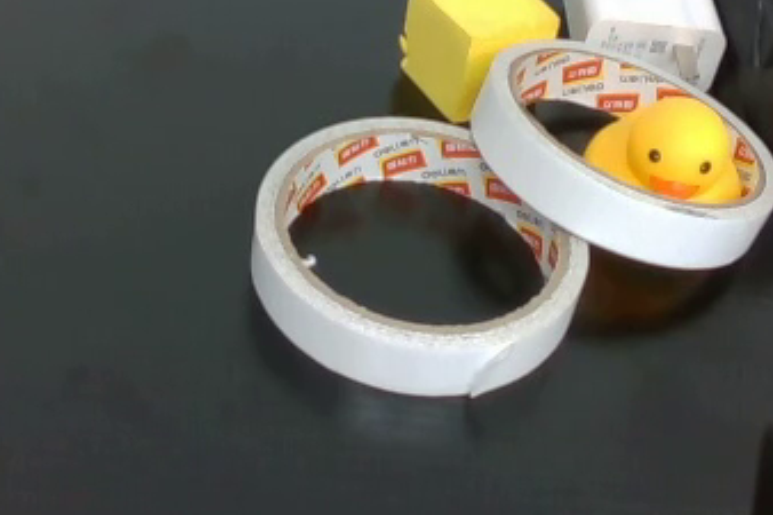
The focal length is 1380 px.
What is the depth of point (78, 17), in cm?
46.8
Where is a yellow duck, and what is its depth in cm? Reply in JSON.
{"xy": [666, 149], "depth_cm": 39.5}
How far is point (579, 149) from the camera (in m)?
0.45
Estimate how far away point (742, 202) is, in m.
0.40
